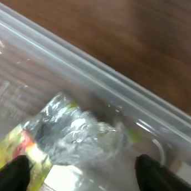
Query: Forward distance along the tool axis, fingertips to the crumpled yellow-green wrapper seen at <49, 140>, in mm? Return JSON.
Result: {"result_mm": 87}
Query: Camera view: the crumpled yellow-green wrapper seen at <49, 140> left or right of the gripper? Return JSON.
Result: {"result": "left"}
